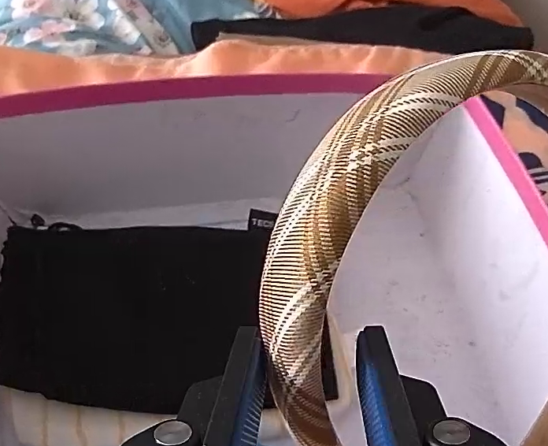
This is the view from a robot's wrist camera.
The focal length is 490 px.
[INFO] the spot at (159, 161) depth estimate: 26.2 centimetres
[INFO] sensor-to-spot at (29, 154) distance: 23.7 centimetres
[INFO] depth order the spot at (465, 143) vs the spot at (6, 292) - farther: the spot at (465, 143)
[INFO] camera-to-spot at (125, 72) distance: 39.3 centimetres
[INFO] the spot at (374, 105) vs the spot at (34, 246) closest: the spot at (374, 105)
[INFO] the spot at (465, 143) to the spot at (159, 161) straight line: 18.3 centimetres
[INFO] point-to-point distance the spot at (29, 154)–the spot at (34, 246): 4.9 centimetres
